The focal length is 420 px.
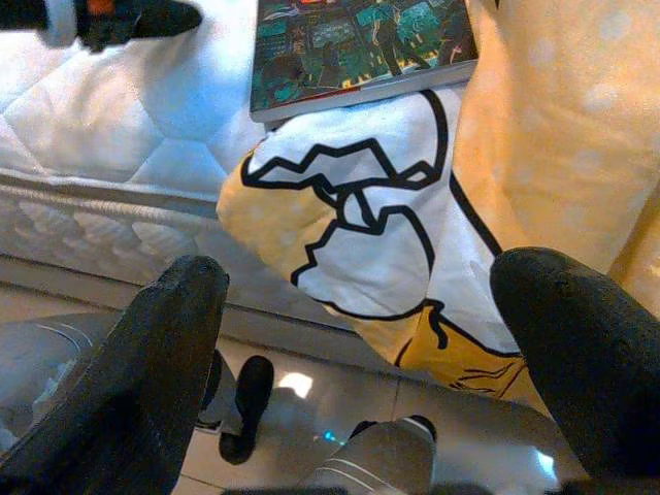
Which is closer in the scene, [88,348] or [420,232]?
[420,232]

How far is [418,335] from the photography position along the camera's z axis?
0.303 meters

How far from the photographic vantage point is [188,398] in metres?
0.078

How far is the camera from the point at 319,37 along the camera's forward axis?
0.276 metres

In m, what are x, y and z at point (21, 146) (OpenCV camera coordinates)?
(-0.267, -0.085, 0.366)

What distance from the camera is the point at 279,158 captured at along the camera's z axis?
272mm

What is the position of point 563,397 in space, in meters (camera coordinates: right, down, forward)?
(0.045, 0.029, 0.081)

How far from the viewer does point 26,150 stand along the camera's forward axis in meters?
0.366

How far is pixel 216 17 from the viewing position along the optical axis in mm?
318

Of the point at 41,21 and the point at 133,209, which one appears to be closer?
the point at 41,21

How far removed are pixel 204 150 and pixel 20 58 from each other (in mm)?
202

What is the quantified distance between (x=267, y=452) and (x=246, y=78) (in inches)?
25.85

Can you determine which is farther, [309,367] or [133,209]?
[309,367]

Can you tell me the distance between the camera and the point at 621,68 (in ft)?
0.526

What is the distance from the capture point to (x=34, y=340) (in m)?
0.328

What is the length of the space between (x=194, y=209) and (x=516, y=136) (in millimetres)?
249

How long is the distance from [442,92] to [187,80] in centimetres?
18.7

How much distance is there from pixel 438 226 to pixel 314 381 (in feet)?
1.898

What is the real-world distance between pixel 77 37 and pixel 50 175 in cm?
16.7

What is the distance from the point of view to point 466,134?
0.771 feet

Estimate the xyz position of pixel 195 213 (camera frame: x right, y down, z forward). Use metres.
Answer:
(-0.111, -0.026, 0.352)

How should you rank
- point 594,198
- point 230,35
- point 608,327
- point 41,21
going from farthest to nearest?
1. point 230,35
2. point 41,21
3. point 594,198
4. point 608,327

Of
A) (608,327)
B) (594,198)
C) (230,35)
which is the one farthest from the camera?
(230,35)
